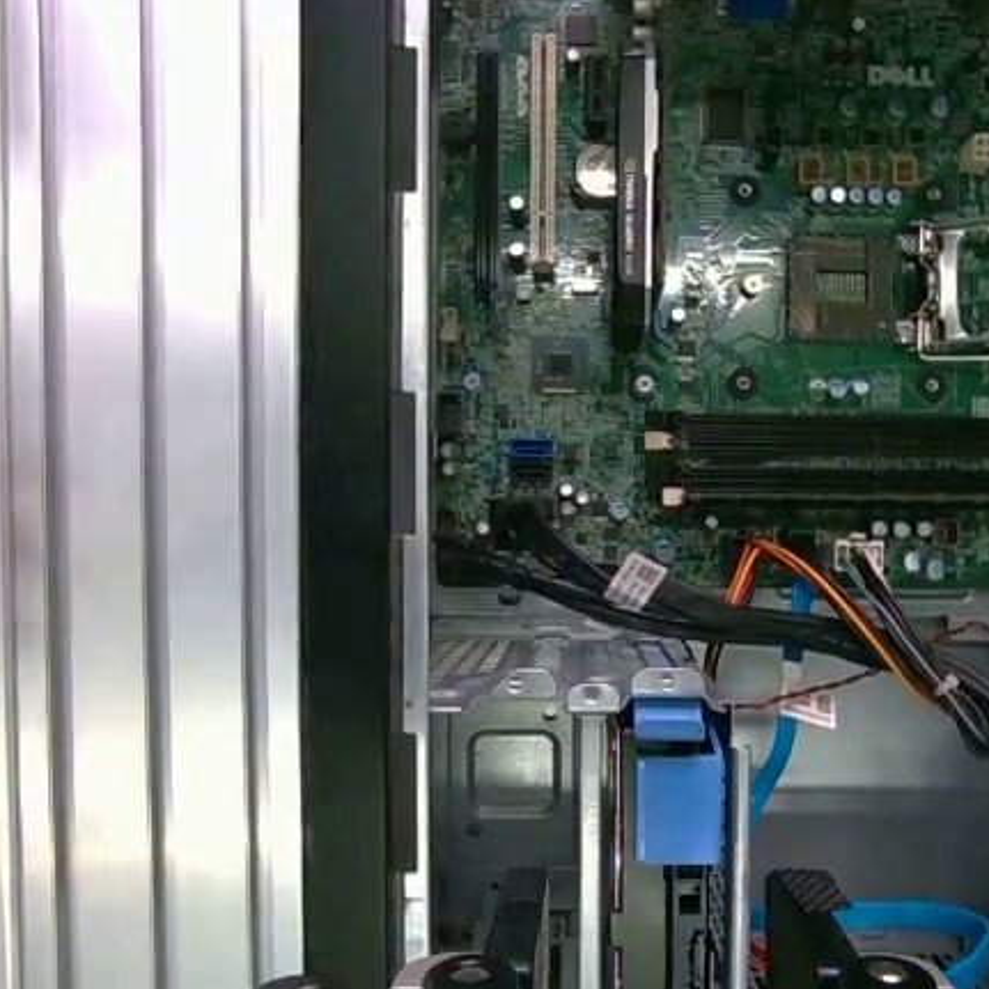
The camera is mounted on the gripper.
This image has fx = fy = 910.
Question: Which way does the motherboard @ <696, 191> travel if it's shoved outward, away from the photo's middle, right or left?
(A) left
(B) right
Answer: B

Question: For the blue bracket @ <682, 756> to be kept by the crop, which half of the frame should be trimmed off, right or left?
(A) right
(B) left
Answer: B

